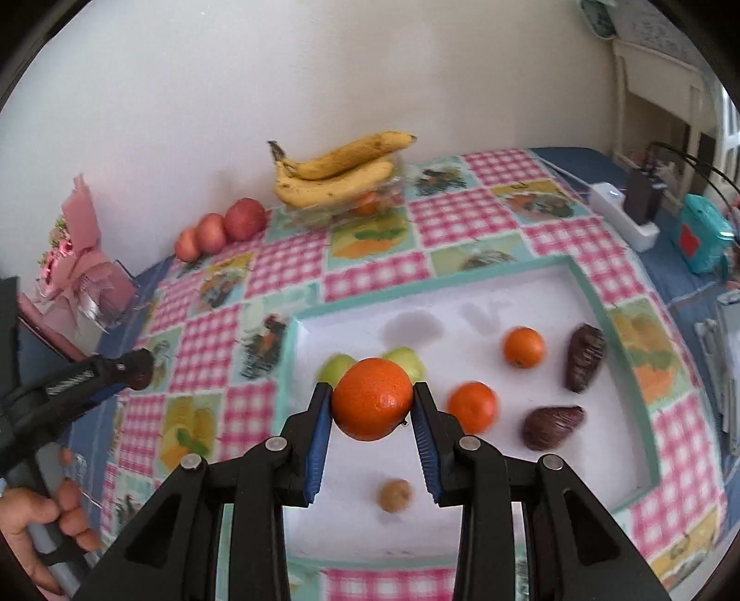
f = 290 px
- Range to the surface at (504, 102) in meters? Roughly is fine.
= 0.35
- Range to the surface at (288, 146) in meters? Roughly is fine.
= 0.43
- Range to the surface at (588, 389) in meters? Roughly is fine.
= 0.18
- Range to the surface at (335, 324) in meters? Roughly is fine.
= 0.29
